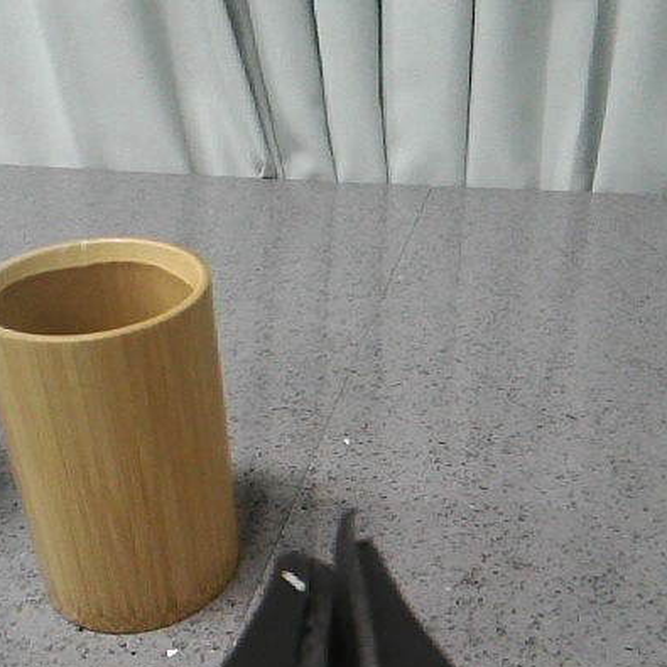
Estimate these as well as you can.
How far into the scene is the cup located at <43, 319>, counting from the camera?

31.7 centimetres.

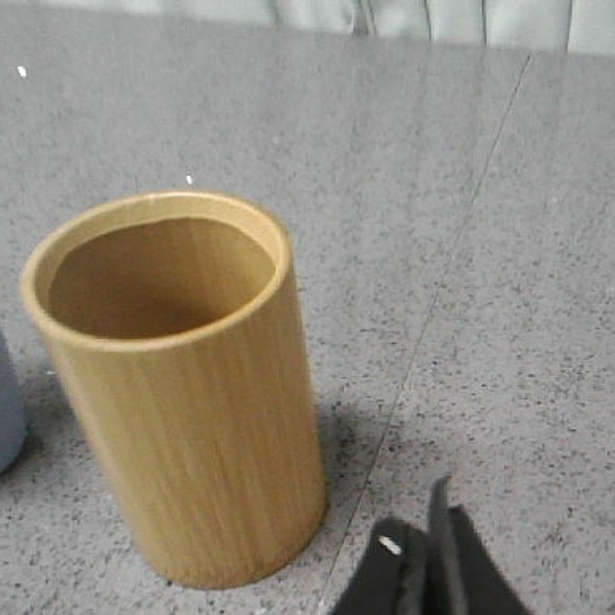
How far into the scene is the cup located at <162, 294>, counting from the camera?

28.9 centimetres.

